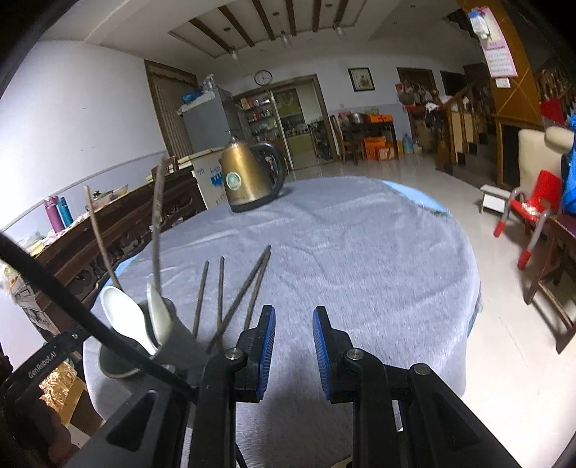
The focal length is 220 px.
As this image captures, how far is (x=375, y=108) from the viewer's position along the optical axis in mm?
3689

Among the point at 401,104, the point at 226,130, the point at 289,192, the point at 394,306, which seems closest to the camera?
the point at 394,306

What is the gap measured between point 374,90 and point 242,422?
5.20 meters

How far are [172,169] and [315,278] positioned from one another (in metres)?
1.56

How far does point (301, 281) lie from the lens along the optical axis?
29.2 centimetres

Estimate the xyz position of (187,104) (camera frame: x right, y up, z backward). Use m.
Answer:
(-1.502, 2.152, -2.375)

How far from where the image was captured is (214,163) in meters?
2.14

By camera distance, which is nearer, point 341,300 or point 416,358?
point 416,358

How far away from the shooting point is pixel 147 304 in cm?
14.5

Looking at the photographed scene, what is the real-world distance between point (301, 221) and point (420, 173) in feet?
9.43

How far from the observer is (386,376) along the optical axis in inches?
2.47

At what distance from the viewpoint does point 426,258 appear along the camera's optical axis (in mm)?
259

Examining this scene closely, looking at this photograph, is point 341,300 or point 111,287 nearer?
point 111,287

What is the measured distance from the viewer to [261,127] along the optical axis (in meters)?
4.21

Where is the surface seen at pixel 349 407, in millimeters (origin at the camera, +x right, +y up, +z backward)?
(45, -120, -139)

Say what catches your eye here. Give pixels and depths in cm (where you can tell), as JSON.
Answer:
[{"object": "black cable", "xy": [72, 306]}, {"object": "cup", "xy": [180, 347], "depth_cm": 12.1}, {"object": "kettle", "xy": [248, 180], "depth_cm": 60.2}, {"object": "chopsticks", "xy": [238, 295], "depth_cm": 29.9}]

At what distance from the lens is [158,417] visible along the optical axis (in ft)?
0.14

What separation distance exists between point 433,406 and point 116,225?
2.639 ft
